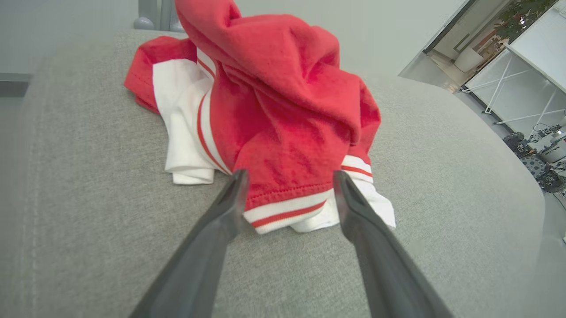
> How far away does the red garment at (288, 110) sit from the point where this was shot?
0.116m
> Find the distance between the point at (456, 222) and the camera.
0.235m
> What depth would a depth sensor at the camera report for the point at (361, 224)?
0.076m
